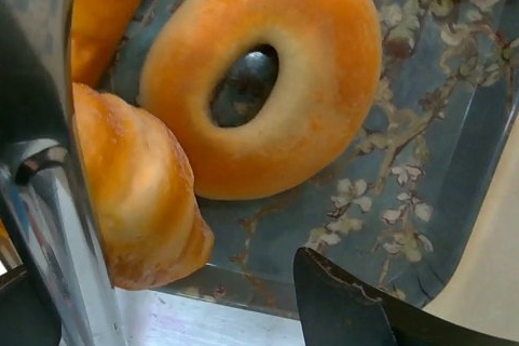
Q: As seen from the wrist camera, should the tray @ column 390, row 212 be pushed left or right so that it lines up with the gripper?
A: Left.
Q: which direction should the gripper slide sideways so it gets farther from the donut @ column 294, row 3?
A: Left.
Q: hey, quick one: which side does the orange pastry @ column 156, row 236 need to scoot toward to be centred horizontally in the picture?
A: Right.
Q: Relative to where the tray @ column 390, row 212 is, is the orange pastry closer to the lens or farther from it?
A: Closer.
Q: To place the donut at the tray @ column 390, row 212, would a person move it down or up in the picture?
A: Down.
